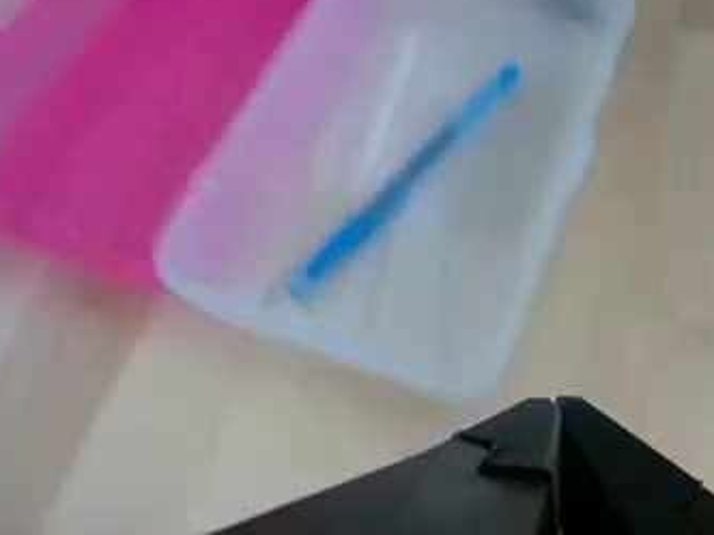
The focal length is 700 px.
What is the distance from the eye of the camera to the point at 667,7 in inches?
13.49

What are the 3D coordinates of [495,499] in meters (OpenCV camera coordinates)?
(0.013, 0.021, 0.061)

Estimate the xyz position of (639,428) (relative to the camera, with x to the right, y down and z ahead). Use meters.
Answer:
(0.106, 0.060, 0.245)

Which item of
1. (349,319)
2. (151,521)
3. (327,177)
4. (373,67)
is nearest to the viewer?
(151,521)

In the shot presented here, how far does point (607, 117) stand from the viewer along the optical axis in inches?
12.38

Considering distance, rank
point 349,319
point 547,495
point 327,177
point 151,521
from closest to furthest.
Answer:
point 547,495
point 151,521
point 349,319
point 327,177

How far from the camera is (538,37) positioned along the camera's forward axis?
338 mm

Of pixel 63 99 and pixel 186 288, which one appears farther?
pixel 63 99

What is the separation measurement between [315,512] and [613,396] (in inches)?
8.81

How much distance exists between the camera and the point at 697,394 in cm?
24.8

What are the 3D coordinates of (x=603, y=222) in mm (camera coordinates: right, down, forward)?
(106, -20, 288)

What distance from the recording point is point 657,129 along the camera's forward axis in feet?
1.011

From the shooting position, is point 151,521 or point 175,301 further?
point 175,301

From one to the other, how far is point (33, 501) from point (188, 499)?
55 mm

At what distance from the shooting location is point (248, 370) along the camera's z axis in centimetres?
27.7

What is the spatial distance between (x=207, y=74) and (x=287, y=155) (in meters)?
0.065

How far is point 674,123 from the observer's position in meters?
0.308

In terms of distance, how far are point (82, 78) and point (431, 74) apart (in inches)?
6.51

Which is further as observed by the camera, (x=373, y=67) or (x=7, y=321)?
(x=373, y=67)

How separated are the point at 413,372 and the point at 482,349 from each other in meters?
0.029

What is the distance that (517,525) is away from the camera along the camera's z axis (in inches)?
2.10

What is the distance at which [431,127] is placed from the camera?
0.321m

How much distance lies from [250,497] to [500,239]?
0.463 feet
